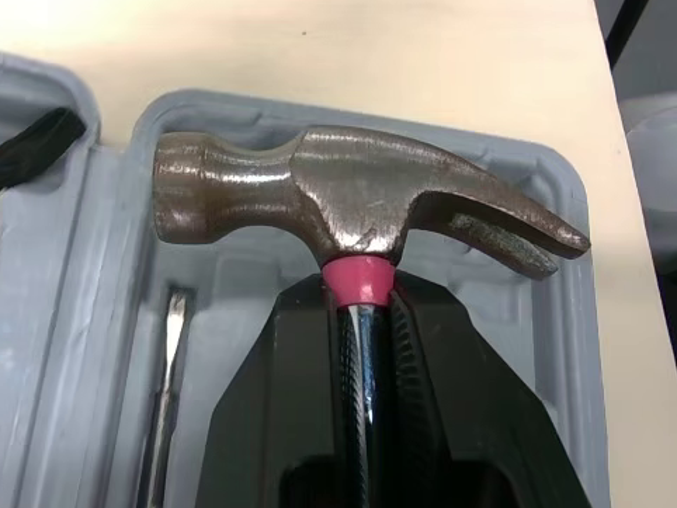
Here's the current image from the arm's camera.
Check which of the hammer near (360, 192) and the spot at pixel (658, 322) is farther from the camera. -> spot at pixel (658, 322)
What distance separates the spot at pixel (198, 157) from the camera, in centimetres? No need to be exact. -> 10
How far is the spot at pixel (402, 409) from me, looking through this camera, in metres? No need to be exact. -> 0.07
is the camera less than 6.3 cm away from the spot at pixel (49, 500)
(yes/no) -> No
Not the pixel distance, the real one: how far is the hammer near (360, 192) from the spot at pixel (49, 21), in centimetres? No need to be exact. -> 13
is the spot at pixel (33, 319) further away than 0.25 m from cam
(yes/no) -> No
